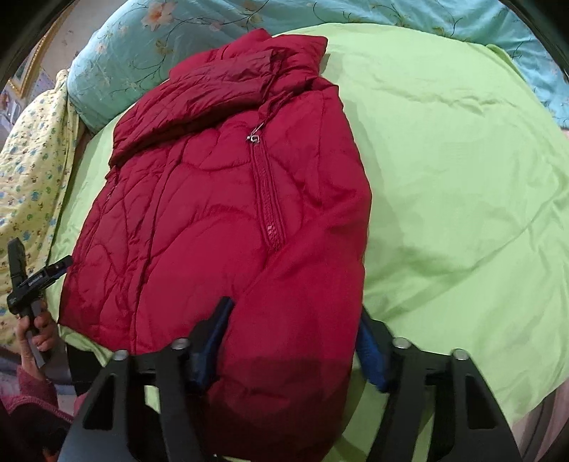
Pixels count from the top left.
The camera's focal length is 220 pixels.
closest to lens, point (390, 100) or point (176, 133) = point (390, 100)
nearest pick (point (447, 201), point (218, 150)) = point (447, 201)
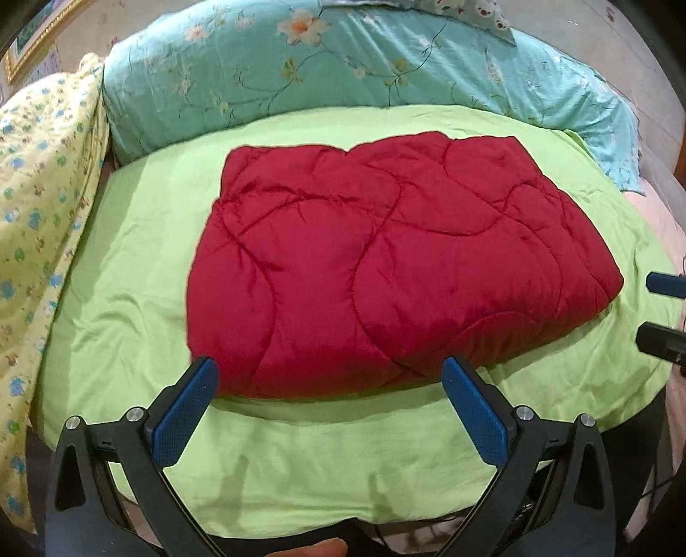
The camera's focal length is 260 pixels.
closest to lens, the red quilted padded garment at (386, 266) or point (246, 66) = the red quilted padded garment at (386, 266)
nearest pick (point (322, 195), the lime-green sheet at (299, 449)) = the lime-green sheet at (299, 449)
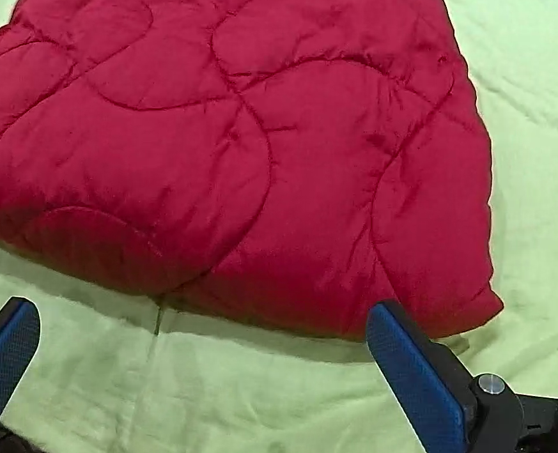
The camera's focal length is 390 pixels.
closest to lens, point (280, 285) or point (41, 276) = point (280, 285)
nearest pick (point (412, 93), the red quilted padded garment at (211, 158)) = the red quilted padded garment at (211, 158)
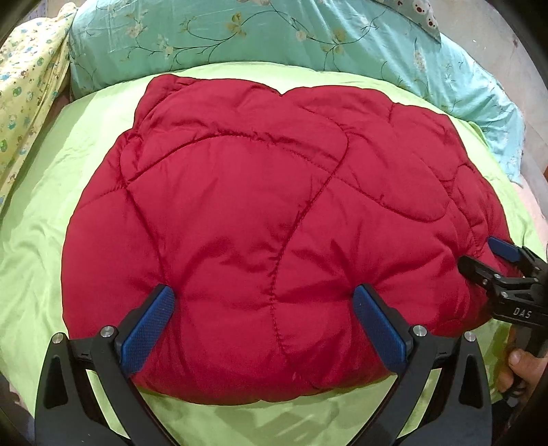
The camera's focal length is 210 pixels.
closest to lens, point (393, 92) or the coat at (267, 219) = the coat at (267, 219)
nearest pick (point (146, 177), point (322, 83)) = point (146, 177)
